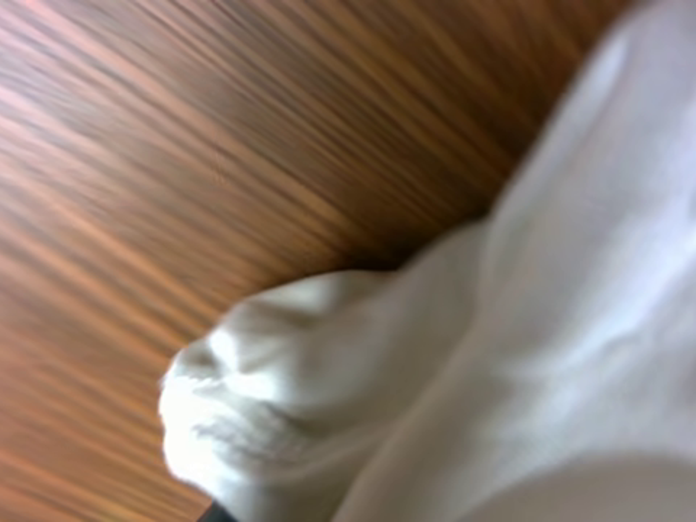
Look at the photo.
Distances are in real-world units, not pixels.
The direct distance between point (522, 208) and point (222, 144) works out to 4.4 centimeters.
The photo places point (461, 318) at a depth of 7.8 centimeters.
In this image, the depth of point (145, 341) is roughly 9.0 centimeters.
The 3D distance between point (461, 318) and point (16, 83) comes to 7.5 centimeters.
The distance from point (32, 183) to point (277, 206) is 3.9 centimeters.
Point (16, 83) has a depth from the camera of 6.1 centimeters.
